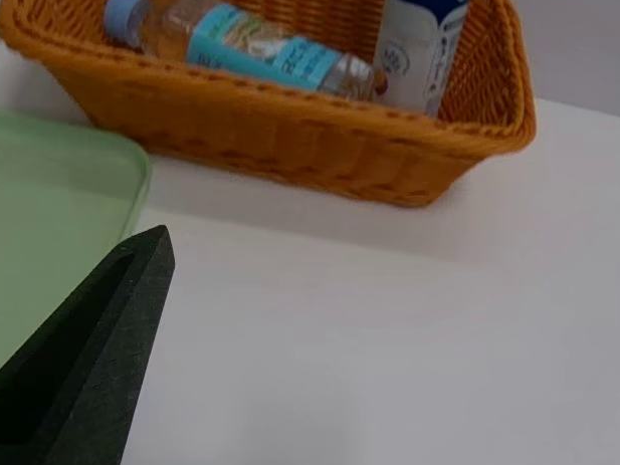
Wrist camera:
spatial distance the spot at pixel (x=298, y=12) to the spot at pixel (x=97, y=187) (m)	0.20
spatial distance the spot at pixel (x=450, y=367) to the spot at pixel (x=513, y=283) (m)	0.08
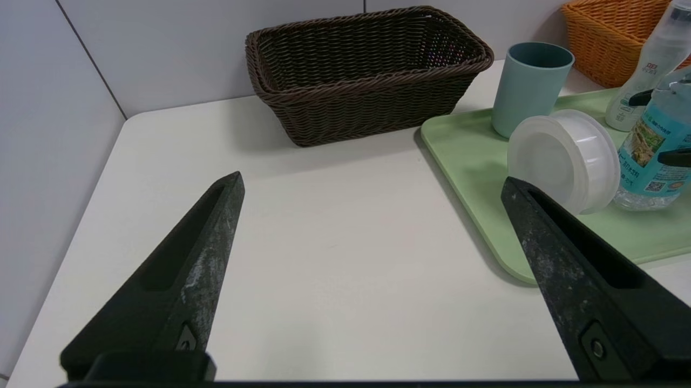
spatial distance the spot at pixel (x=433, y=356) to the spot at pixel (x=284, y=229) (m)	0.19
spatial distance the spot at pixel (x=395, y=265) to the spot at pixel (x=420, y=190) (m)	0.11
